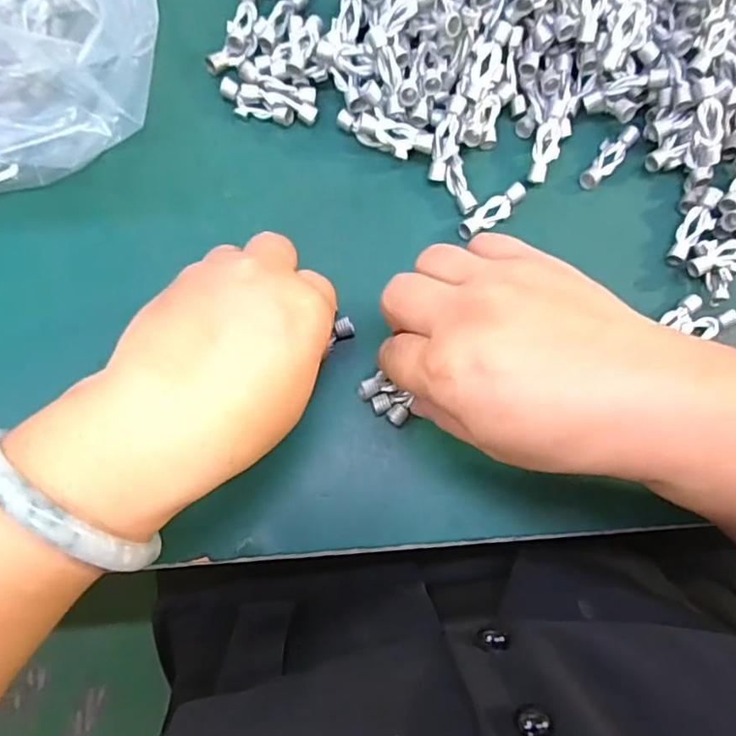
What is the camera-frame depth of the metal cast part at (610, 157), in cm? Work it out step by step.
Edge pixels: (632, 124), (586, 189)
True size parallel to the image plane ≈ 4.0 cm
Size in the image = √((632 − 586)² + (189 − 124)²) = 80 px
Focal length ≈ 590 px
Distance = focal length × true size ÷ size in the image = 590 × 4.0 ÷ 80 = 29.5 cm
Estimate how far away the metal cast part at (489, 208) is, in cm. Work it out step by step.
Edge pixels: (459, 233), (526, 190)
True size parallel to the image plane ≈ 4.0 cm
Size in the image = √((526 − 459)² + (233 − 190)²) = 80 px
Distance = focal length × true size ÷ size in the image = 590 × 4.0 ÷ 80 = 29.5 cm
